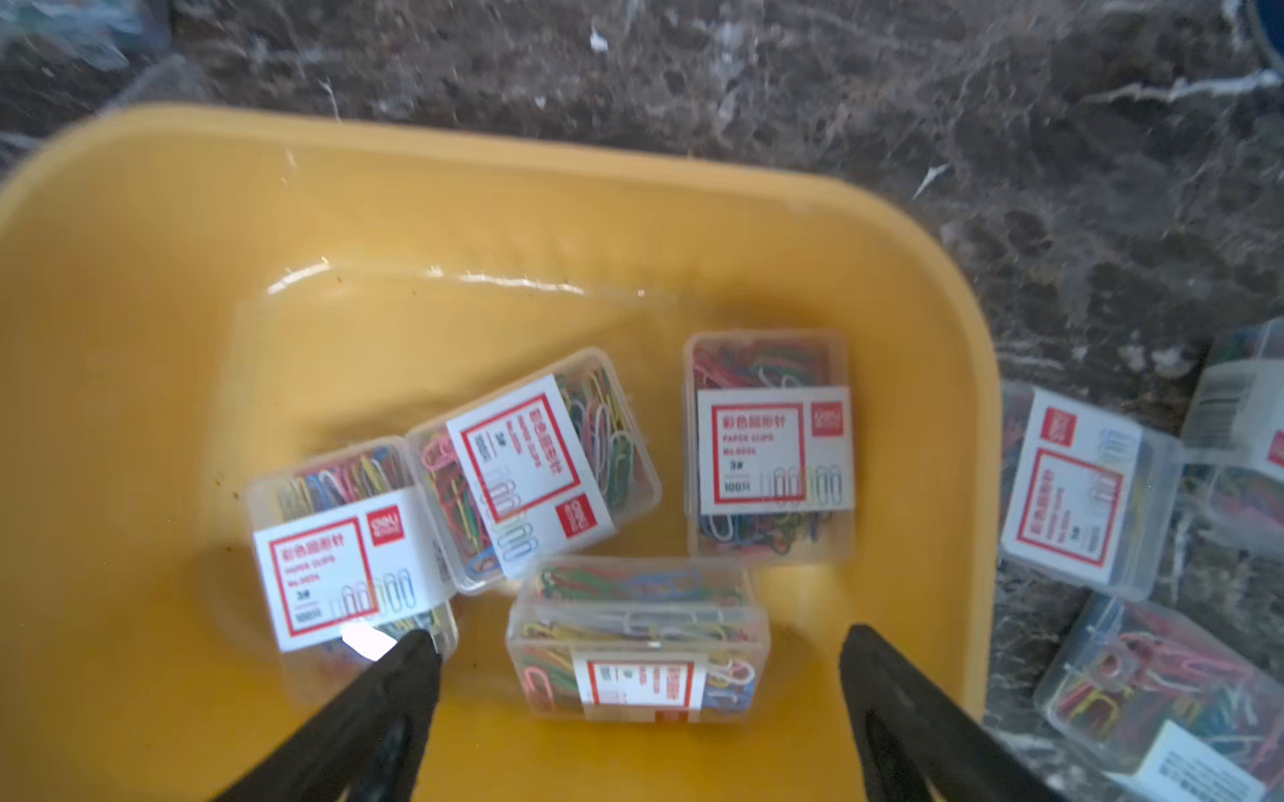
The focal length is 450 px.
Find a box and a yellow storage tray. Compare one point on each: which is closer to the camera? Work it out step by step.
Box: at (635, 639), depth ≈ 11.9 cm
Yellow storage tray: at (274, 285), depth ≈ 16.5 cm
Comparison: 11.9 < 16.5
Closer: box
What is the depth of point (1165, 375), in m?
0.168
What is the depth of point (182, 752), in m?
0.124
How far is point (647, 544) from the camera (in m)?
0.162
